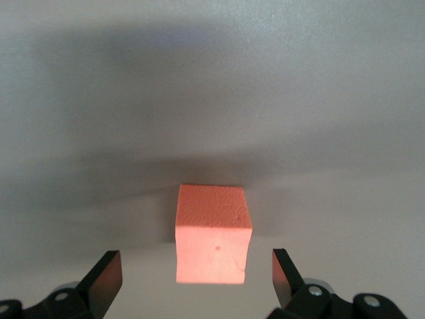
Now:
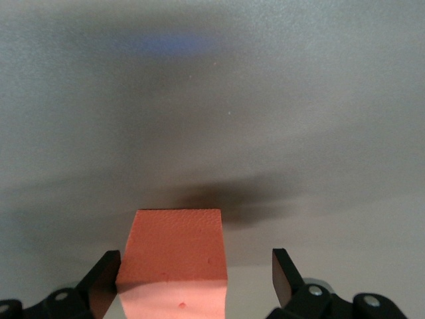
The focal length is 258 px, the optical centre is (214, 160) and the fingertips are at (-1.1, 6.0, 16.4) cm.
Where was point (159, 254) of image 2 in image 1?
[203, 211]
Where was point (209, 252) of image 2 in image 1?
[238, 213]
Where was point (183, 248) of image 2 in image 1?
[220, 209]
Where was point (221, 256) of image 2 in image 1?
[246, 216]
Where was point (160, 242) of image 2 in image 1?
[203, 204]
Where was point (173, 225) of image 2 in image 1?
[209, 195]
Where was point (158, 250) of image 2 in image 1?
[202, 209]
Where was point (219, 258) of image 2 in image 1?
[245, 217]
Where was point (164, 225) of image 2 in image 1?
[202, 195]
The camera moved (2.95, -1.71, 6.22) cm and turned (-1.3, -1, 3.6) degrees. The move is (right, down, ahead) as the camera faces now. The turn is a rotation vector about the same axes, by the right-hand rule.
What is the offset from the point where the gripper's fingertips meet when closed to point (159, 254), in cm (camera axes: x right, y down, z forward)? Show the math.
In image 1: (203, 211)
Lens distortion: small
Without the rotation = (203, 211) rotated by (1.3, 1, -3.6) degrees = (211, 205)
Disparity in x = 211 − 159 = 52 px
Pixels from centre = 211 − 214 = -3 px
Depth = (focal length × move right − pixels from centre × move ahead) ÷ disparity = (258 × 2.95 − (-3) × 6.22) ÷ 52 = (761.1 − (-18.66)) ÷ 52 = 779.76 ÷ 52 = 15.0 cm
Right of the camera = (x − centre x) × depth ÷ focal length = (159 − 214) × 15.0 ÷ 258 = -3.2 cm
Down from the camera = (y − centre y) × depth ÷ focal length = (254 − 160) × 15.0 ÷ 258 = 5.5 cm
From the fingertips = (right, down, depth) − fingertips = (-3.2, 5.5, 15.0) − (-1.1, 6.0, 16.4) = (-2.1, -0.5, -1.4) cm
Is that point where the fingertips would close? maybe
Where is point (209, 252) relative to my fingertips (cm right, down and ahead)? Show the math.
In image 1: (238, 213)
Lens distortion: small
Without the rotation = (238, 213) rotated by (1.3, 1, -3.6) degrees = (246, 205)
Disparity in y = 205 − 252 = -47 px
Pixels from centre = 205 − 160 = 45 px
Depth = (focal length × move down − pixels from centre × move ahead) ÷ disparity = (258 × (-1.71) − 45 × 6.22) ÷ (-47) = (-441.18 − 279.9) ÷ (-47) = -721.08 ÷ (-47) = 15.3 cm
Right of the camera = (x − centre x) × depth ÷ focal length = (209 − 214) × 15.3 ÷ 258 = -0.3 cm
Down from the camera = (y − centre y) × depth ÷ focal length = (252 − 160) × 15.3 ÷ 258 = 5.5 cm
From the fingertips = (right, down, depth) − fingertips = (-0.3, 5.5, 15.3) − (-1.1, 6.0, 16.4) = (0.8, -0.5, -1.1) cm
Is that point where the fingertips would close? yes
